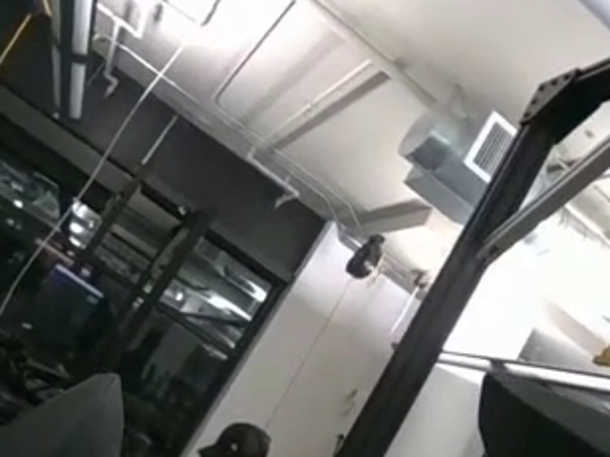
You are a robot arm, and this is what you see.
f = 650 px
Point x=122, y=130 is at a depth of 493.4 cm.
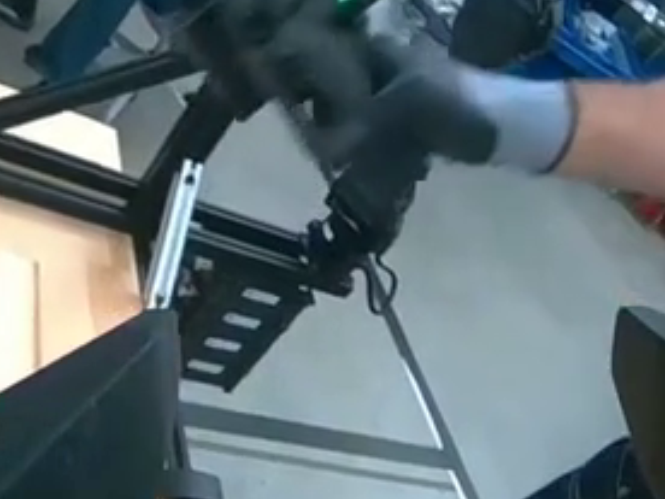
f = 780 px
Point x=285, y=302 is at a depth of 91.9 cm.
